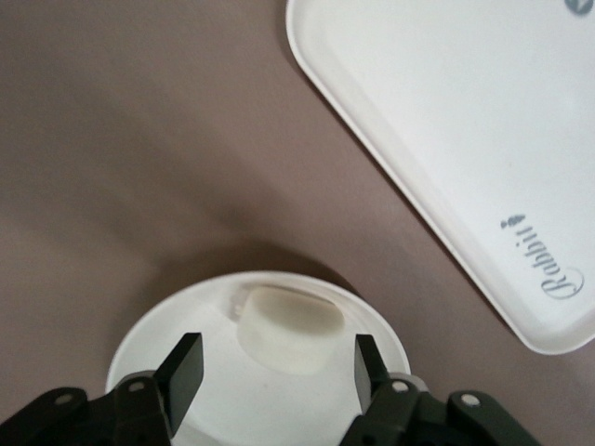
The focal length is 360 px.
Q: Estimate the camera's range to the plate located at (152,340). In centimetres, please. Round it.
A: 22 centimetres.
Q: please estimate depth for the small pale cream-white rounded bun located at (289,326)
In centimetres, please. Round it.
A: 21 centimetres.
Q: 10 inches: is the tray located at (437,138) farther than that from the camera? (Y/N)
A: N.
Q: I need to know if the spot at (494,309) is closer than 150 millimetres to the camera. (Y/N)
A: N.
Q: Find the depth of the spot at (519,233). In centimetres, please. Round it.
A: 23 centimetres.
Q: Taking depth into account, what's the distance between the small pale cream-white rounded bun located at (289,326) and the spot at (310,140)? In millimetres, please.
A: 109 millimetres.
